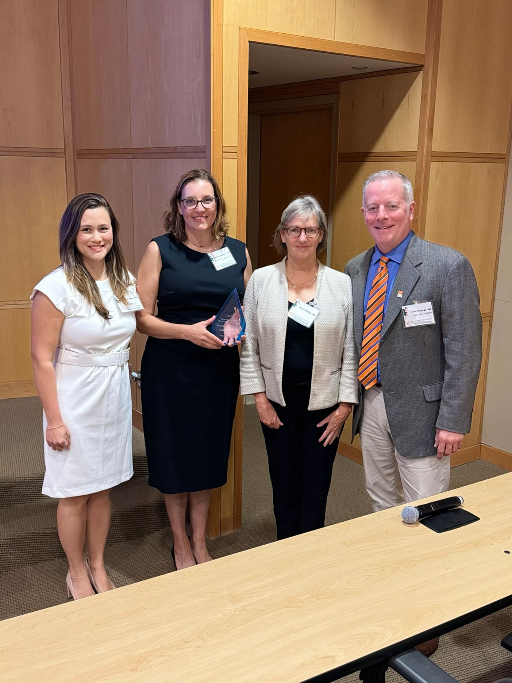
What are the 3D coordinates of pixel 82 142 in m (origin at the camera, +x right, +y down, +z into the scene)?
(-1.13, -1.30, 4.25)

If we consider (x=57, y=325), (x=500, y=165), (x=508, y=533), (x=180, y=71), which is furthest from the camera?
(x=500, y=165)

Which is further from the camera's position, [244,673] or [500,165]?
[500,165]

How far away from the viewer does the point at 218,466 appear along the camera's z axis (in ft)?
10.0

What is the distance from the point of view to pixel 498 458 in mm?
4500

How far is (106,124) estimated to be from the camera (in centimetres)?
393

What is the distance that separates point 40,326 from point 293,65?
7.63ft

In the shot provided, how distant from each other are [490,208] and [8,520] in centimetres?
338

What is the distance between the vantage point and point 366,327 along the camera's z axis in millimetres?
2611

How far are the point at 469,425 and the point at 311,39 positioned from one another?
2.01 metres

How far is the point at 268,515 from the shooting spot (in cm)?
379

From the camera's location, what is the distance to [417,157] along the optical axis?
384 cm

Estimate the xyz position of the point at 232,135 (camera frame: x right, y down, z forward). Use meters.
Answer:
(-0.11, -0.96, 3.03)

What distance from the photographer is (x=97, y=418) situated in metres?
2.61

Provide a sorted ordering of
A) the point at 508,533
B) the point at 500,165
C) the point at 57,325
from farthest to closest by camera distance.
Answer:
the point at 500,165 > the point at 57,325 > the point at 508,533

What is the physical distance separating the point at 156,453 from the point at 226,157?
1.41 m

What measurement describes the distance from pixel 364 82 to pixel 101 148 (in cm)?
168

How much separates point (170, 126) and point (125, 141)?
523 millimetres

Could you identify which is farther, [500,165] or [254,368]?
[500,165]

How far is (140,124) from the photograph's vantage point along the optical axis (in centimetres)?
354

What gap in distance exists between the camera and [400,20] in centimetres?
351

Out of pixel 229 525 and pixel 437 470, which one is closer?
pixel 437 470

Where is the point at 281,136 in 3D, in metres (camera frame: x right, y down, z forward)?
(0.21, -1.66, 5.28)
